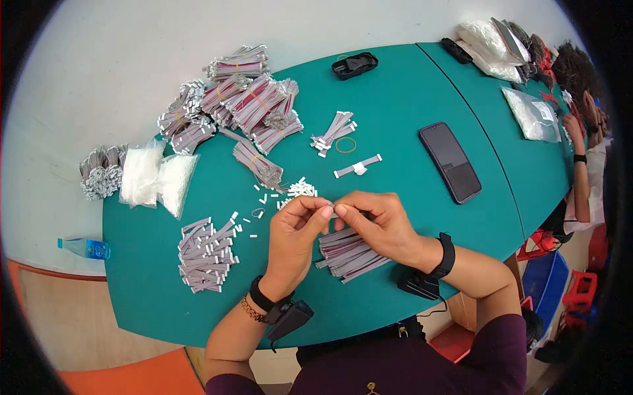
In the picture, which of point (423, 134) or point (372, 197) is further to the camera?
point (423, 134)

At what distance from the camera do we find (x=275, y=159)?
1.251 feet

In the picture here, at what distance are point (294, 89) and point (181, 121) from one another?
256 millimetres

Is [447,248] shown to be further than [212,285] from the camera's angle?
No

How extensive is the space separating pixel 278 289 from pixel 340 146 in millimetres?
262

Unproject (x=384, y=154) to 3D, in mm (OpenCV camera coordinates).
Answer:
(135, -67, 342)

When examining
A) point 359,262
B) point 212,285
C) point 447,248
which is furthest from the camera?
point 212,285

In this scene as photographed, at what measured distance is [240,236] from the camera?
350 millimetres

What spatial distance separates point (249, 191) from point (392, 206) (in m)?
0.260

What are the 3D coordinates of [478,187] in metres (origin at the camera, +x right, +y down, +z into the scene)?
(0.323, -0.009, 0.287)

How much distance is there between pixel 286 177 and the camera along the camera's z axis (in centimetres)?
36.5

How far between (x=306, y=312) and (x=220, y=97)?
1.226 ft

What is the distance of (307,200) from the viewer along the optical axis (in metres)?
0.254

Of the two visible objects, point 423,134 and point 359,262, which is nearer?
point 359,262

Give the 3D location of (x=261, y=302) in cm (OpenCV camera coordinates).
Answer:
(-6.2, 14.6, 23.4)

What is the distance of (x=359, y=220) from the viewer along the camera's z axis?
0.225 metres

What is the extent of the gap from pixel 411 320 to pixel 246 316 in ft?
1.364

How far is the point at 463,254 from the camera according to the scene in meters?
0.227

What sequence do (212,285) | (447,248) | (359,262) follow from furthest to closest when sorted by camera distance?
1. (212,285)
2. (359,262)
3. (447,248)

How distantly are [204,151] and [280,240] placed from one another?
0.319m

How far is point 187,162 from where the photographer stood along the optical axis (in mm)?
394

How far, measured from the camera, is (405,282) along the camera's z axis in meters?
0.246

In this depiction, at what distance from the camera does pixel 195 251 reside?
0.332 metres
